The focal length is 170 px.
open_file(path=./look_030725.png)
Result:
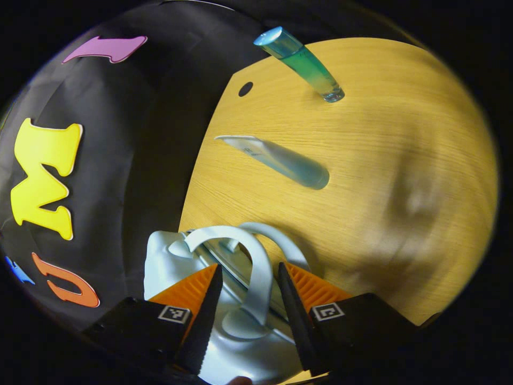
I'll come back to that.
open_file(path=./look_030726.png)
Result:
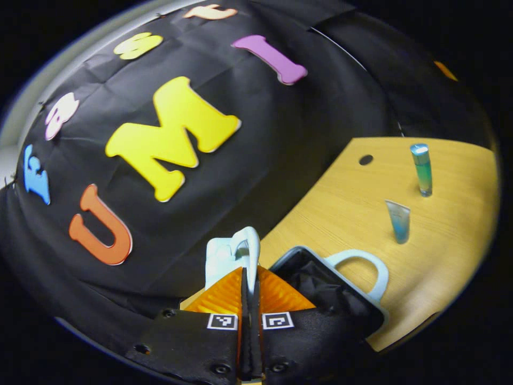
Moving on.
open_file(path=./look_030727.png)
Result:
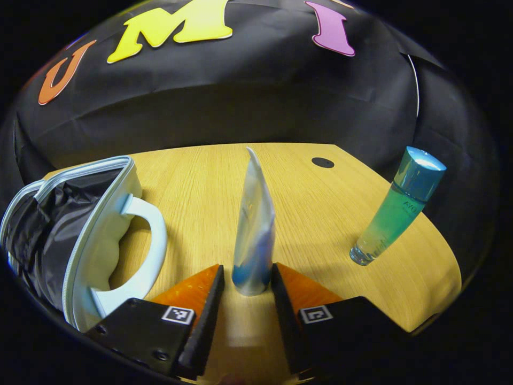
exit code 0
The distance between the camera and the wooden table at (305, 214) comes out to 0.23 metres.
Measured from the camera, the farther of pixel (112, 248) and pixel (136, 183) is pixel (136, 183).
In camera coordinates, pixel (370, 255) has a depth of 0.14 metres.
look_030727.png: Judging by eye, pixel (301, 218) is 0.22 metres from the camera.
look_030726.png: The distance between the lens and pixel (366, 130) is 0.54 metres.
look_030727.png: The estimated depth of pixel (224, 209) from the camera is 0.23 metres.
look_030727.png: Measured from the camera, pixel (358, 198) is 0.26 metres away.
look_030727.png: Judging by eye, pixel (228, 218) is 0.21 metres from the camera.
